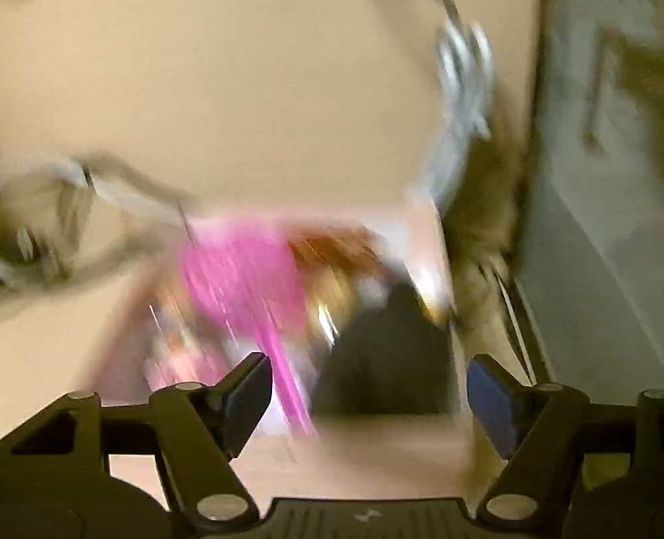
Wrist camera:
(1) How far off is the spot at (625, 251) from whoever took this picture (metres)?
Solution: 0.200
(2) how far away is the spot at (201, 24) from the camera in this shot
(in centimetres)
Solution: 32.5
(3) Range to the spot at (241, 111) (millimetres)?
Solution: 367
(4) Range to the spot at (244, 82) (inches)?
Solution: 13.9
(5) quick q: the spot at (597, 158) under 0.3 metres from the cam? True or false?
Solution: true
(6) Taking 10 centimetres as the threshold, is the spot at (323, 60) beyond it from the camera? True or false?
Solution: true
